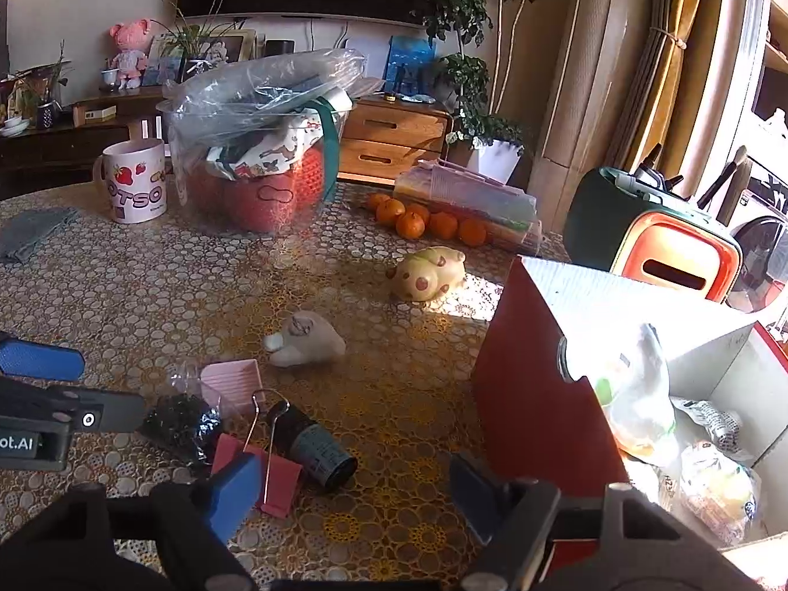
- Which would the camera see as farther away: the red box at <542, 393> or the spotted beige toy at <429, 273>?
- the spotted beige toy
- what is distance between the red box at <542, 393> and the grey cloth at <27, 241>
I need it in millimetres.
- 561 mm
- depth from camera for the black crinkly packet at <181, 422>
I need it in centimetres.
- 23.5 cm
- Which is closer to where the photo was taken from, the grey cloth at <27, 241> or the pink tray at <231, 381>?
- the pink tray
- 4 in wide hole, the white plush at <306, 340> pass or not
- yep
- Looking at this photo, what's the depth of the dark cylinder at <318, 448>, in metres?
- 0.236 m
